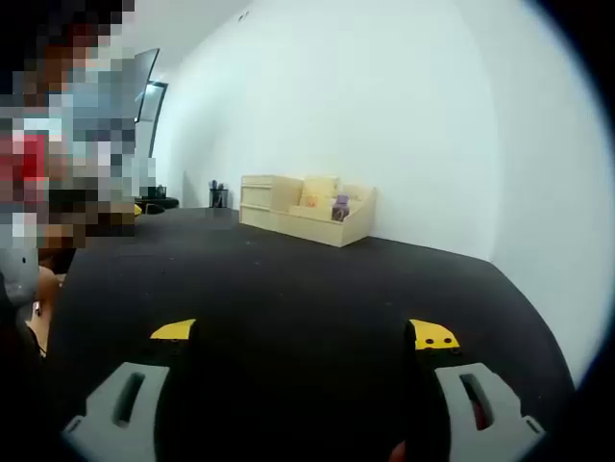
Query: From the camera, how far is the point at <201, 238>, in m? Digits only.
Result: 0.383
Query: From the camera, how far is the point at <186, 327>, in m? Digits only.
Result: 0.090
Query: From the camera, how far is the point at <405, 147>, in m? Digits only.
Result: 0.504
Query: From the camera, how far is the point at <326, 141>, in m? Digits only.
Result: 0.646
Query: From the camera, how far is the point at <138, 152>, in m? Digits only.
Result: 1.744
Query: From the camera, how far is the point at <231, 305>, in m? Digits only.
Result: 0.166
